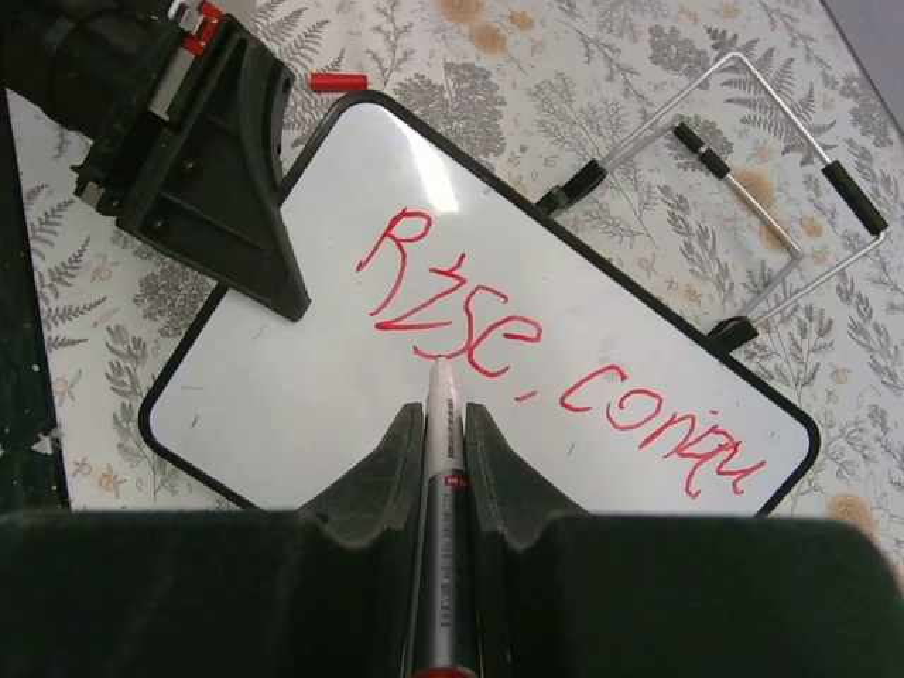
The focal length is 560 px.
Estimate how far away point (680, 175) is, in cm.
44.4
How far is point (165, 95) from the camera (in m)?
0.22
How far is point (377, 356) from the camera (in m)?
0.27
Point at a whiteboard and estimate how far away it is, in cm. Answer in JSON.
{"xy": [603, 389], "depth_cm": 27.5}
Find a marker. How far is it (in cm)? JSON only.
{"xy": [444, 650], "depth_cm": 7.5}
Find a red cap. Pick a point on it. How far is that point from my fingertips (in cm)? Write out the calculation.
Where the fingertips would meet: at (447, 416), depth: about 14.9 cm
Red cap: at (321, 81), depth: about 40.1 cm
Ahead = object depth - fingertip depth = 40.1 - 14.9 = 25.2 cm
Right of the fingertips: about -9.4 cm
Down from the fingertips: about -21.1 cm
Straight-line distance = sqrt(ahead^2 + right^2 + down^2) = sqrt(25.2^2 + (-9.4)^2 + (-21.1)^2) = 34.2 cm
